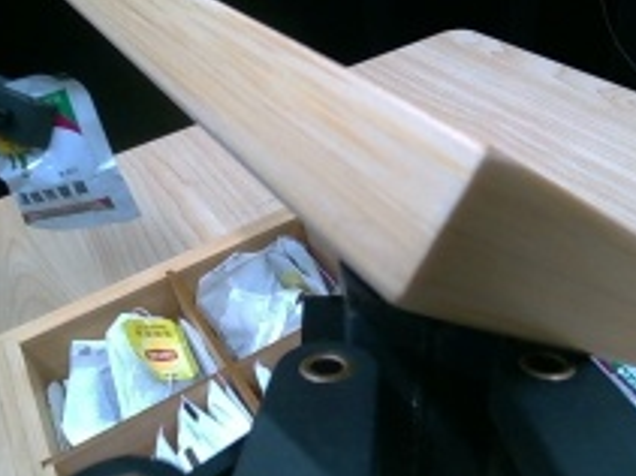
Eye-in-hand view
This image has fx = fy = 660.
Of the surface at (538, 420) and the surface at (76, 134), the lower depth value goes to the surface at (538, 420).
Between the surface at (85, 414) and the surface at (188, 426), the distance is 5.4cm.
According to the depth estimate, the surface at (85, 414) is 26.2cm from the camera.
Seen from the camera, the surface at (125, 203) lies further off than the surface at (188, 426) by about 11.2cm.
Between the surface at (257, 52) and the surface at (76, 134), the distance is 27.9cm.
